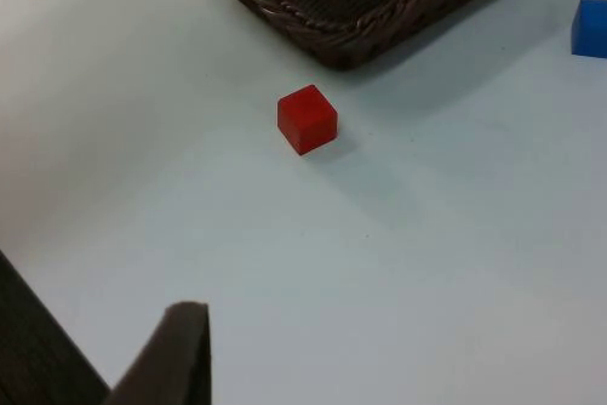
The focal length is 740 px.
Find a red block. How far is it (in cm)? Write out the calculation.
Position in the image: (307, 118)
Edges: (293, 92), (320, 146)
Apparent span = sqrt((320 - 293)**2 + (146 - 92)**2) = 60 px
Actual span ~ 4.0 cm
Distance = focal length * actual span / apparent span = 740 * 4.0 / 60 = 49.3 cm
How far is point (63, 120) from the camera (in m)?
0.52
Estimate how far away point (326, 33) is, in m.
0.48
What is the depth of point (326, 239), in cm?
44.6
